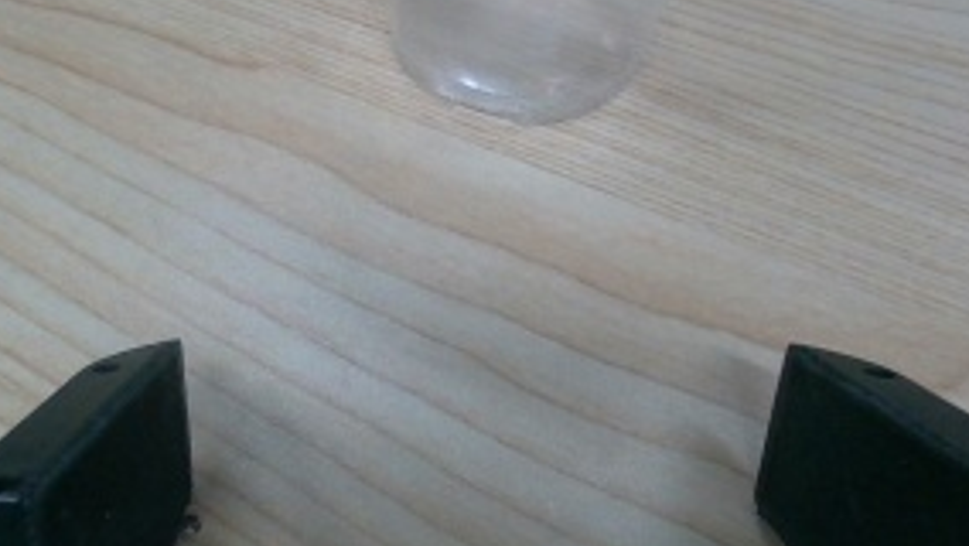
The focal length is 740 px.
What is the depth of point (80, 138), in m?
0.13
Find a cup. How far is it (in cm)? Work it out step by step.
Pixel: (530, 22)
Edge pixels: (390, 35), (649, 35)
Apparent size = 649 − 390 = 259 px
True size ≈ 5.1 cm
Distance = focal length × true size ÷ apparent size = 740 × 5.1 ÷ 259 = 14.6 cm
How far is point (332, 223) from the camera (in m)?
0.12
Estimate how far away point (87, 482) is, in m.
0.07
